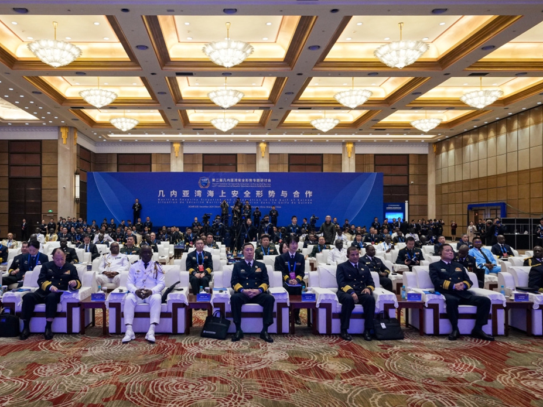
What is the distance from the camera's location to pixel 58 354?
13.8 feet

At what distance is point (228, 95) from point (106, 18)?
4.31m

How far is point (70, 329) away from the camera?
4932 millimetres

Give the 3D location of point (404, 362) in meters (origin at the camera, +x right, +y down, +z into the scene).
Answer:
(1.28, 1.54, 4.20)

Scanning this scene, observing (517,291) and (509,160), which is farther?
(509,160)

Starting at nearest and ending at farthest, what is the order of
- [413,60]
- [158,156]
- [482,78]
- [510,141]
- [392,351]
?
[392,351] → [413,60] → [482,78] → [510,141] → [158,156]

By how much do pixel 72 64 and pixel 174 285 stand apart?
875 cm

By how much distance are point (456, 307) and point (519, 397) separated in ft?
5.65

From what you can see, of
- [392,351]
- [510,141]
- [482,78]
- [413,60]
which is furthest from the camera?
[510,141]

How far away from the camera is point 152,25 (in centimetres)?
902

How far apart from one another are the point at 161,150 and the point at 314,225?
998cm

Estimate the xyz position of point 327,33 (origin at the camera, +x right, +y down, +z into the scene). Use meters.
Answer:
(1.22, -3.75, 9.37)

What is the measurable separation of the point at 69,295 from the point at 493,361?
15.3ft

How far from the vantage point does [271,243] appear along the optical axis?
30.7 ft

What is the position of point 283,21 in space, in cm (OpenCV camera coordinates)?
(27, -424, 987)

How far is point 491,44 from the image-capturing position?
33.6 ft

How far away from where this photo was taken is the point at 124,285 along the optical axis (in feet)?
18.6

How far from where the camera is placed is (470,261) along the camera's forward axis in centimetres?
597

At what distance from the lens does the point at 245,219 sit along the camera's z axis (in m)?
14.8

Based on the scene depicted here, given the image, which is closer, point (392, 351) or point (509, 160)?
point (392, 351)

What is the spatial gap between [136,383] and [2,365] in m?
1.46

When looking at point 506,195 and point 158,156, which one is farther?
point 158,156

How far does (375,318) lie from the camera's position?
5111mm
